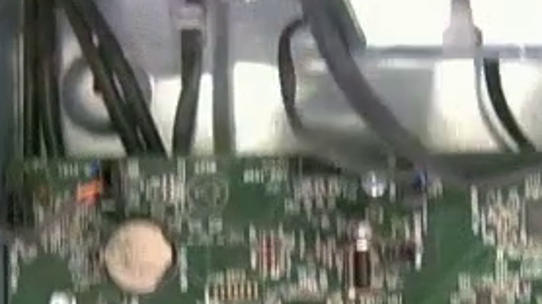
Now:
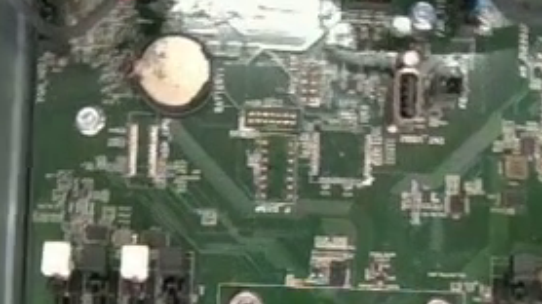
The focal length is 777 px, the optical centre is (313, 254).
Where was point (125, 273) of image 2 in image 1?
out of view
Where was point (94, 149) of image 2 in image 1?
out of view
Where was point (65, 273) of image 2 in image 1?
out of view
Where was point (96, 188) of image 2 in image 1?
out of view
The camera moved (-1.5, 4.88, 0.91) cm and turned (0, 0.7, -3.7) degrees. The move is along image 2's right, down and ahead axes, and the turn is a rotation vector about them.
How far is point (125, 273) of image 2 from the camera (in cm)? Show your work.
In image 1: out of view, so can't triangulate
Depth ≈ 20.3 cm
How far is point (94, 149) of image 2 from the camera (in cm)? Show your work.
In image 1: out of view, so can't triangulate
Depth ≈ 22.0 cm
